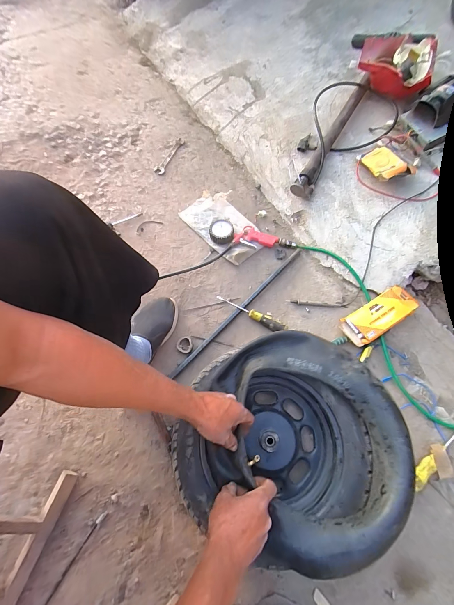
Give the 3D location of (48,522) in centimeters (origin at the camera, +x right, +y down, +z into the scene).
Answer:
(-35.8, 44.1, 53.7)

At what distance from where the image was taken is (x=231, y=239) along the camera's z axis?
778mm

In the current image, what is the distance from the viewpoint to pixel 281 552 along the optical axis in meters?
0.417

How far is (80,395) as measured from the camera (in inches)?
12.53

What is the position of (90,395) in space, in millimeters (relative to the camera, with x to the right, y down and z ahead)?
(-165, 112, 325)

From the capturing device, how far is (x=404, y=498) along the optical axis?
41.9cm

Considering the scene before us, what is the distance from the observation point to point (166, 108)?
1076mm

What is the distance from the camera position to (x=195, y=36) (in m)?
1.205

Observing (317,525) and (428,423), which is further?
(428,423)

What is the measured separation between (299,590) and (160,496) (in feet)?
1.015

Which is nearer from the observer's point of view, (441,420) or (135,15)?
(441,420)

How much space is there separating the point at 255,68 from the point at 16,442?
60.66 inches

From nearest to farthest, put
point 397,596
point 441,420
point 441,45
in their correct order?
point 397,596 < point 441,420 < point 441,45

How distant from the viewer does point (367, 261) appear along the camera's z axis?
0.723 metres

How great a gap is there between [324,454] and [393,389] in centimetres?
23.9

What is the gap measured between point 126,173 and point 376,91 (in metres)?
0.864

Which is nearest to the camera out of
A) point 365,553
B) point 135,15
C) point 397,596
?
point 365,553

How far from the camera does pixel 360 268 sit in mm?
727

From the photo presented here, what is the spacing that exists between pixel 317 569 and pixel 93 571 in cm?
43.4

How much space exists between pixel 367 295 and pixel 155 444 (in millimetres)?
644

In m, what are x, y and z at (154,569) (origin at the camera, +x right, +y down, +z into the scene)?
(-0.140, 0.521, 0.522)

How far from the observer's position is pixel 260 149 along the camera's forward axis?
0.932 m

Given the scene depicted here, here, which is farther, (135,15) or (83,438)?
(135,15)
